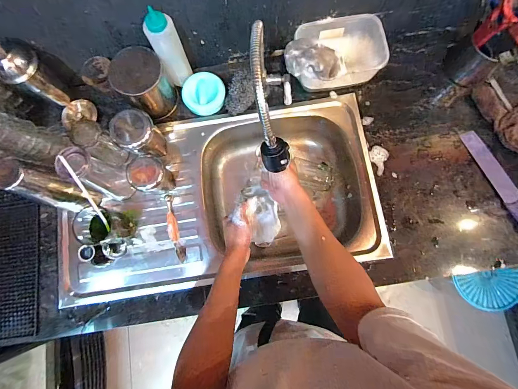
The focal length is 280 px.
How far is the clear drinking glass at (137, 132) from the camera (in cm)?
62.0
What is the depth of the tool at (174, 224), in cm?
63.4
